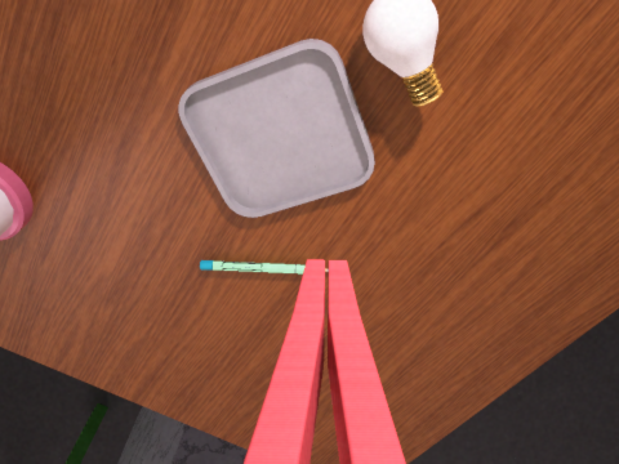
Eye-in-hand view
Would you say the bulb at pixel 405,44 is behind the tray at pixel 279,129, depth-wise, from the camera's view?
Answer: No.
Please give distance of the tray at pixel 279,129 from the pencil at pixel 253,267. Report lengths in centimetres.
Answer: 15.4 centimetres.
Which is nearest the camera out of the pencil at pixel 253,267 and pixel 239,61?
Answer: Pixel 239,61.
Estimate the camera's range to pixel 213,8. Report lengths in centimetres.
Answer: 39.4 centimetres.
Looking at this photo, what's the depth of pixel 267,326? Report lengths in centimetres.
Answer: 58.0 centimetres.
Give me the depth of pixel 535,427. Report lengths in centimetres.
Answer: 193.1 centimetres.
